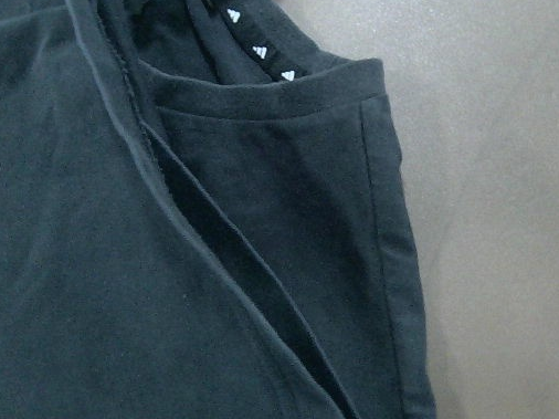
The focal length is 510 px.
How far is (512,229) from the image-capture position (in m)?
0.180

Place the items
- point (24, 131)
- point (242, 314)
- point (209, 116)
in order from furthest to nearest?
1. point (24, 131)
2. point (209, 116)
3. point (242, 314)

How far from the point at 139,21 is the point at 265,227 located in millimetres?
118

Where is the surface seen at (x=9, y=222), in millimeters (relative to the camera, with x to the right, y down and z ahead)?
(-117, 6, 222)

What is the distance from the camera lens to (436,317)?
178 millimetres

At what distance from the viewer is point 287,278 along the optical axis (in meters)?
0.188

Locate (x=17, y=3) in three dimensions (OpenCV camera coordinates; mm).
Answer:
(-133, -104, 255)

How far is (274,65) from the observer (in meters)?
0.213

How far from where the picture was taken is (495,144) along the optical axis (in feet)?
0.619

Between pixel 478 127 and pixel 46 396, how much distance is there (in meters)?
0.193

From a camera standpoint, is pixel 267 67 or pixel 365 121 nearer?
pixel 365 121

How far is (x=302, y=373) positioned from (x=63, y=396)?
95 mm

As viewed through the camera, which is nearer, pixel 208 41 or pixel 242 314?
pixel 242 314

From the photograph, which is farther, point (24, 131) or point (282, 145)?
point (24, 131)

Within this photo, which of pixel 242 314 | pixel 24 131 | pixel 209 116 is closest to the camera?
pixel 242 314

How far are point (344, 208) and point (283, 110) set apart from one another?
45 mm

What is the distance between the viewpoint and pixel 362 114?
0.186 m

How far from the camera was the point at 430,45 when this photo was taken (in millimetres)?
205

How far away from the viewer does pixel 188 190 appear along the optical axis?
18.7cm

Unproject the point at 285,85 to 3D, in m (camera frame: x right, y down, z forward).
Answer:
(0.002, -0.048, 0.194)

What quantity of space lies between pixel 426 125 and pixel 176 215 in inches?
3.97

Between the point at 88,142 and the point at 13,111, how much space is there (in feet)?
0.156

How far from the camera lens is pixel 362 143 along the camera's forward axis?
18.6cm
